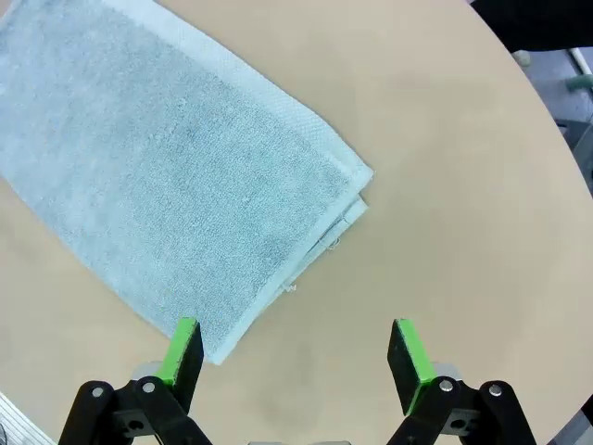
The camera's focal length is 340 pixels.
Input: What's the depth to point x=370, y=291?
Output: Somewhere near 236 millimeters.
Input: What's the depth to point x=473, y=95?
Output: Somewhere near 215 millimeters.
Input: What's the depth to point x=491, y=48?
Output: Somewhere near 208 millimeters.
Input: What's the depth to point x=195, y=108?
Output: Somewhere near 205 millimeters.
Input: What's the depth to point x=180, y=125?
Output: Somewhere near 206 millimeters.
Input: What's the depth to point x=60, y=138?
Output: Somewhere near 201 millimeters.
